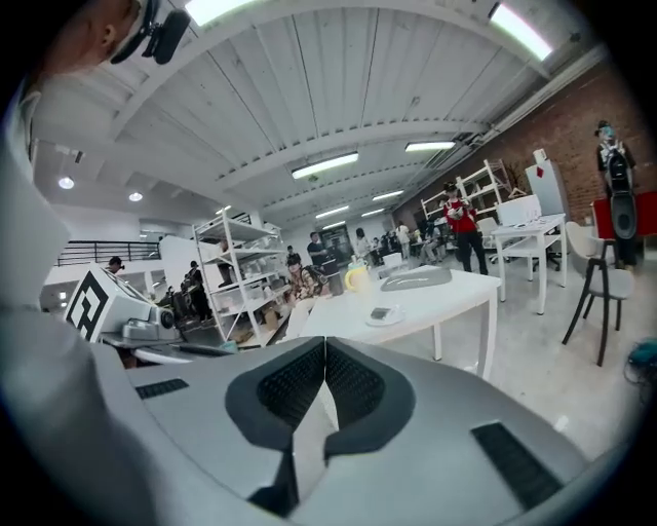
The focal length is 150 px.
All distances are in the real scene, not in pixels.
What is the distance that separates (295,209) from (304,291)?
357.3 cm

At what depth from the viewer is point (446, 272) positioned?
2.224 ft

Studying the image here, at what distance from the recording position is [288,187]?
357.4 cm

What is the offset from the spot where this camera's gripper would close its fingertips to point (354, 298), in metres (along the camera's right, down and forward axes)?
(0.146, 0.139, 0.703)

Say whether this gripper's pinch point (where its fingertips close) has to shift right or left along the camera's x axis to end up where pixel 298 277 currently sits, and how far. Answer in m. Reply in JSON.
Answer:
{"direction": "left", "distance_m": 0.447}

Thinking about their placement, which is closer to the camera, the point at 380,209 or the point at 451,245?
the point at 451,245

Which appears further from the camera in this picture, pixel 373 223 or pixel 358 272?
pixel 373 223

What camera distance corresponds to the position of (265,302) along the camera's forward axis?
2.176 meters

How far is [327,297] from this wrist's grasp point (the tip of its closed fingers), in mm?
890

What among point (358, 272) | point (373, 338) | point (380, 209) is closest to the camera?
point (373, 338)

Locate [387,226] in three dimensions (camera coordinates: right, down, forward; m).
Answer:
(2.216, -1.345, 5.556)

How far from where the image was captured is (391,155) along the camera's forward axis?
3.200m

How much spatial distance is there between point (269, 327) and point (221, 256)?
1.212m

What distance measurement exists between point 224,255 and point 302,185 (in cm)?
272.9

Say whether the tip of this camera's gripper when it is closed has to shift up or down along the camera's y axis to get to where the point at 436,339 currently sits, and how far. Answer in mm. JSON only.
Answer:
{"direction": "down", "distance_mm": 506}

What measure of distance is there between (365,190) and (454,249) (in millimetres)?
3336

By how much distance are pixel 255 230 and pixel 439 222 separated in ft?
16.585

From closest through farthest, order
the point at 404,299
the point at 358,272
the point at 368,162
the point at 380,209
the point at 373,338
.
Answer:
1. the point at 373,338
2. the point at 404,299
3. the point at 358,272
4. the point at 368,162
5. the point at 380,209

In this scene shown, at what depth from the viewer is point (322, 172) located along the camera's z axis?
10.888ft

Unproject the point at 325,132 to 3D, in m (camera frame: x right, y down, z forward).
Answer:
(-0.039, -2.052, 2.032)

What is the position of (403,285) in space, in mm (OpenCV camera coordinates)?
(380, 115, 736)

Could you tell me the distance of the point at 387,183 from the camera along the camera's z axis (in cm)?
479.3

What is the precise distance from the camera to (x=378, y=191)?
5.043 meters

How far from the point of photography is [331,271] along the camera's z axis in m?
0.946

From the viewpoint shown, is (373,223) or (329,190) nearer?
(329,190)

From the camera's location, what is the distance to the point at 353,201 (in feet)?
16.868

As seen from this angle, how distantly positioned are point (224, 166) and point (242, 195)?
1.142m
